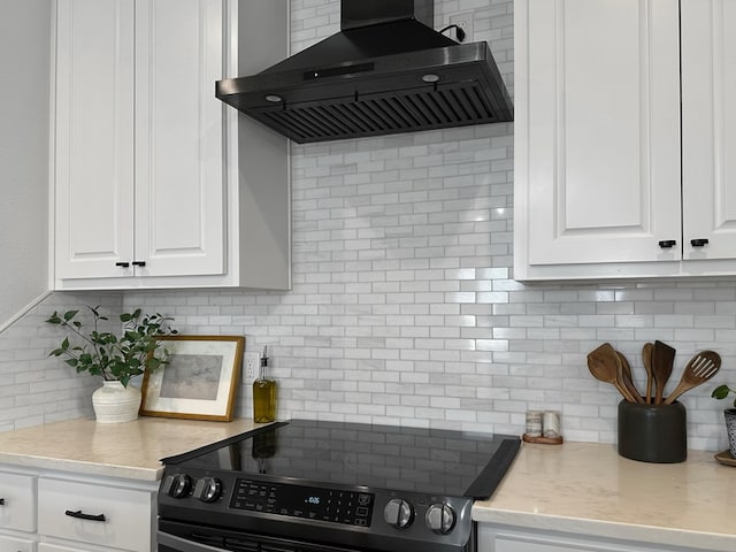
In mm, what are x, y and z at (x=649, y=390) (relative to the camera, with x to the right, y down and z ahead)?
(819, 333, 1795)

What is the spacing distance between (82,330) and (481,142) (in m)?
1.75

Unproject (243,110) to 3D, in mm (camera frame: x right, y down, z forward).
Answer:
(-412, -545, 2035)

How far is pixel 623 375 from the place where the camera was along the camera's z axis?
6.09 ft

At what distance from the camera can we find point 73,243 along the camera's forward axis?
7.70ft

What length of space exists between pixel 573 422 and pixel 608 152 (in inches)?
34.3

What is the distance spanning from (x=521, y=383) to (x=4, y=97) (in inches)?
83.2

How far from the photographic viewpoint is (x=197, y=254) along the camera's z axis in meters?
2.11

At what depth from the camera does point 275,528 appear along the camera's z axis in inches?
59.3

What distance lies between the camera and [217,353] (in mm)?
2453

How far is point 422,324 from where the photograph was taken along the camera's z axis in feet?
7.18

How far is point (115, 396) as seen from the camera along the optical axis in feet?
7.73

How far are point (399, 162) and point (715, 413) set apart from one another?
1.29 meters

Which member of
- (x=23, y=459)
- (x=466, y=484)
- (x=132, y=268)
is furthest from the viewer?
(x=132, y=268)

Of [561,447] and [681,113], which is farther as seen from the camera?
[561,447]

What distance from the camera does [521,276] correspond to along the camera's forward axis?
1.73m

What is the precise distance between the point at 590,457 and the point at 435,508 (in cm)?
64

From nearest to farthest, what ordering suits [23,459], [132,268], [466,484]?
[466,484]
[23,459]
[132,268]

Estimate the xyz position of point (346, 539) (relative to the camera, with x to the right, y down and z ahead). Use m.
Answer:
(-0.05, 0.61, 1.43)

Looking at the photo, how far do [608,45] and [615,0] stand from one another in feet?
0.40

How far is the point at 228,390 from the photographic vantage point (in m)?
2.39

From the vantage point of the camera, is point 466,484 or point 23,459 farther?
point 23,459

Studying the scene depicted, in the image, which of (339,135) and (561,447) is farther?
(339,135)
